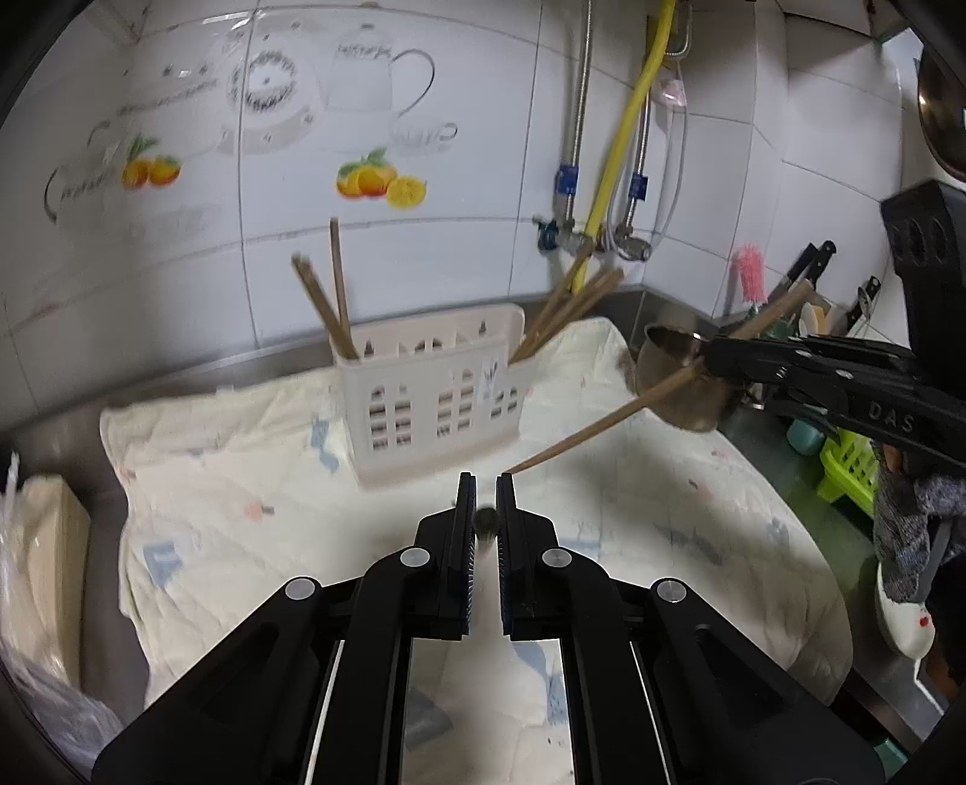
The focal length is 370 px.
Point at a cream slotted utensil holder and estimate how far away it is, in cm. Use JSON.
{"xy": [436, 399], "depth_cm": 32.4}
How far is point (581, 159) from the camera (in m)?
0.441
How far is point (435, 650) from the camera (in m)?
0.222
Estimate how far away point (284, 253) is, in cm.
31.5
